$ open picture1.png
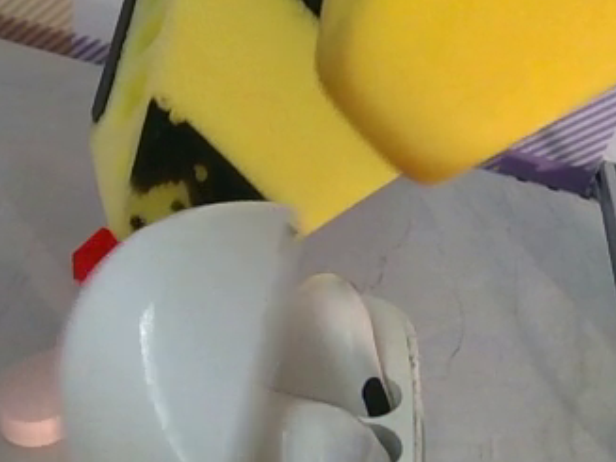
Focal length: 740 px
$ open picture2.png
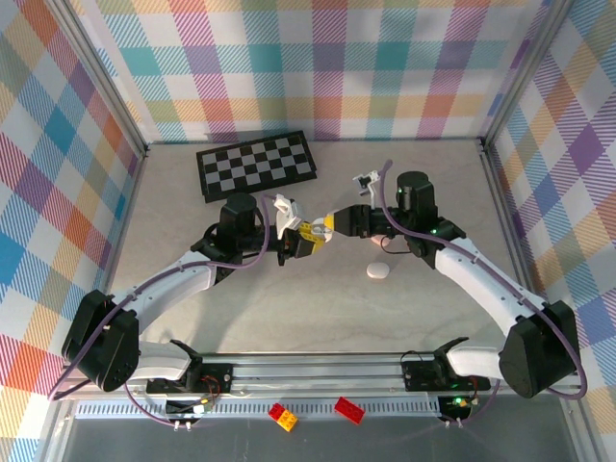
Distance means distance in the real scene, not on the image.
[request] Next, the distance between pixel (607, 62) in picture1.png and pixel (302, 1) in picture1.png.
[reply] 7.0 centimeters.
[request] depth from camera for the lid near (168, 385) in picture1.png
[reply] 5.5 centimeters.
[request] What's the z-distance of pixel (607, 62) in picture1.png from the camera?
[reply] 5.9 centimeters.
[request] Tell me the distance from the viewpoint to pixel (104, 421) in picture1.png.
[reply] 5.6 centimeters.
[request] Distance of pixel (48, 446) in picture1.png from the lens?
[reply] 35.1 centimeters.
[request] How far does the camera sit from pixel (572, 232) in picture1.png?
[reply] 59.0 centimeters.
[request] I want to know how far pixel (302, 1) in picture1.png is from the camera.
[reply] 12.1 centimeters.
